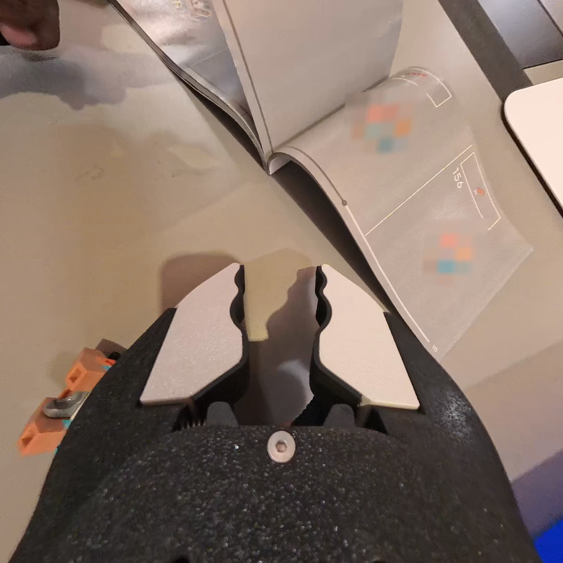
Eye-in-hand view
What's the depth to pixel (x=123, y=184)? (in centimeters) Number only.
14.9
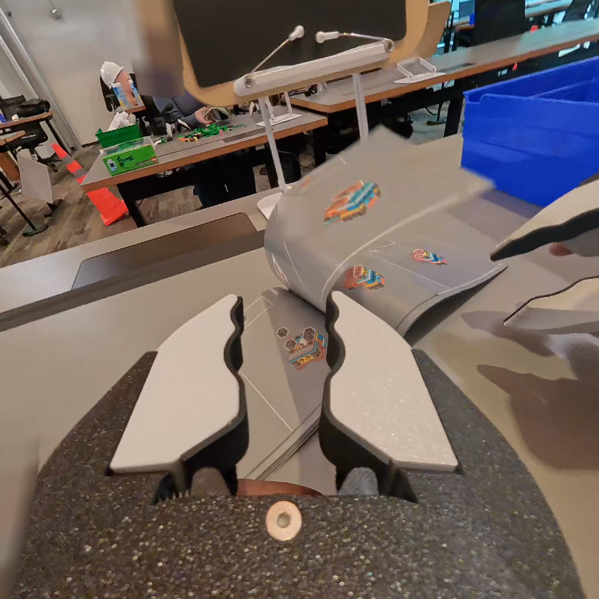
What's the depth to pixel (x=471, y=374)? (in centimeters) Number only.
21.1
